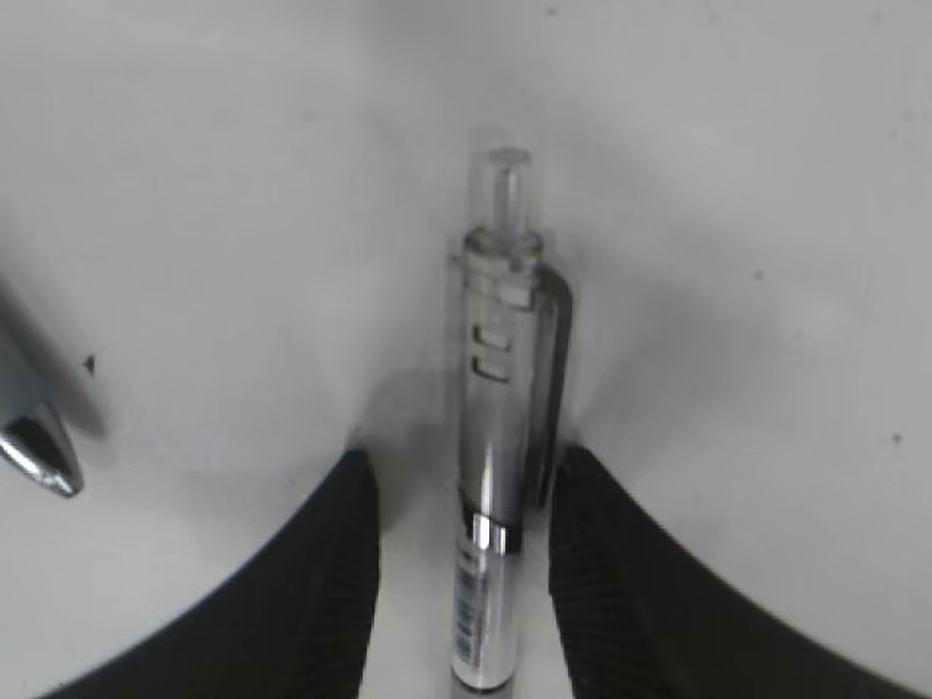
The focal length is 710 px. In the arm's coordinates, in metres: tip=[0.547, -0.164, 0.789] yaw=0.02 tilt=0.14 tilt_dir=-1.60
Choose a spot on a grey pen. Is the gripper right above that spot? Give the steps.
Grey pen: at (516, 299)
Spot straight below the gripper: (462, 471)
Error right in the picture ≈ 0.008 m
Error up in the picture ≈ 0.037 m
Picture right, in the arm's axes = (cos(yaw), sin(yaw)) = (cos(0.02), sin(0.02)) = (1.000, 0.020)
Picture up, in the arm's axes = (-sin(yaw), cos(yaw)) = (-0.020, 1.000)
Move = error right × picture right + error up × picture up = 0.008 × (1.000, 0.020) + 0.037 × (-0.020, 1.000) = (0.007, 0.037) m
New position = tip + move = (0.547, -0.164) + (0.007, 0.037) = (0.554, -0.127) m
Distance to move = √(0.007² + 0.037²) = 0.038 m
Lined up (within 0.02 m)? 0.038 ≥ 0.02, so no
